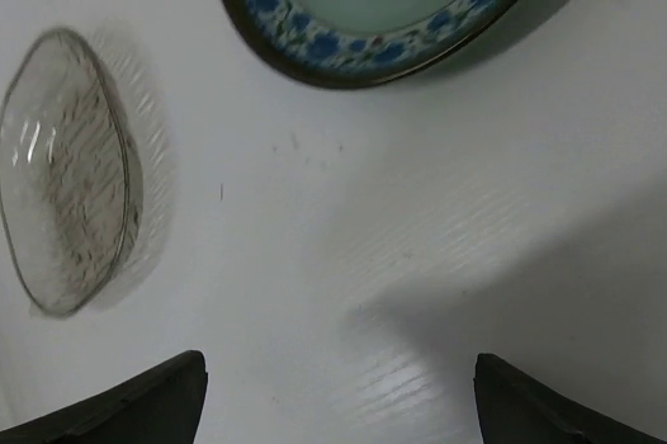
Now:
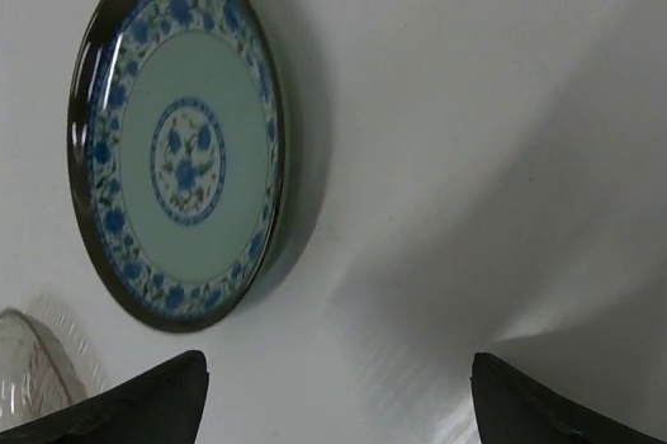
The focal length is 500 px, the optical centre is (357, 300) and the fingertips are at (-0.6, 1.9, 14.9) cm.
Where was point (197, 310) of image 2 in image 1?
[359, 64]
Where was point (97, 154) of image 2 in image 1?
out of view
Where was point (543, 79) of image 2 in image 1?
out of view
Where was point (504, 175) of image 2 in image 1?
out of view
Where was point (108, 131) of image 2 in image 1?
out of view
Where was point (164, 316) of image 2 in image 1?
[305, 65]
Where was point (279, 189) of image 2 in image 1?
out of view
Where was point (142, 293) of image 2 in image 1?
[275, 33]
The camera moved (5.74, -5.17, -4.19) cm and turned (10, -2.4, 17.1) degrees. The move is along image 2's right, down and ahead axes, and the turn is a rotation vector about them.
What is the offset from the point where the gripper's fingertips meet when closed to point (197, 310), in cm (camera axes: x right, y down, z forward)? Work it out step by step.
In image 1: (359, 64)
Lens distortion: small
Without the rotation = (359, 64) rotated by (-10, 2.4, -17.1) degrees = (326, 169)
Parallax in y = 169 - 310 = -141 px
Pixels from centre = 169 - 300 = -131 px
Depth = (focal length · move down - pixels from centre · move ahead) / parallax = (500 · (-5.17) - (-131) · (-4.19)) / (-141) = (-2585 - 548.89) / (-141) = -3133.89 / (-141) = 22.2 cm
Right of the camera = (x - centre x) · depth / focal length = (197 - 357) · 22.2 / 500 = -7.1 cm
Down from the camera = (y - centre y) · depth / focal length = (310 - 300) · 22.2 / 500 = 0.4 cm
Offset = (right, down, depth) - fingertips = (-7.1, 0.4, 22.2) - (-0.6, 1.9, 14.9) = (-6.5, -1.5, 7.3) cm
Between the fingers? no
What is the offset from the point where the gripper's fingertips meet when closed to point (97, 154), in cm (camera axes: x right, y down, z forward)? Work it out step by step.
In image 1: out of view, so can't triangulate
Depth by eye ≈ 24.6 cm
Right of the camera ≈ -13.0 cm
Down from the camera ≈ -7.3 cm
Offset = (right, down, depth) - fingertips = (-13.0, -7.3, 24.6) - (-0.6, 1.9, 14.9) = (-12.4, -9.2, 9.7) cm
Between the fingers? no
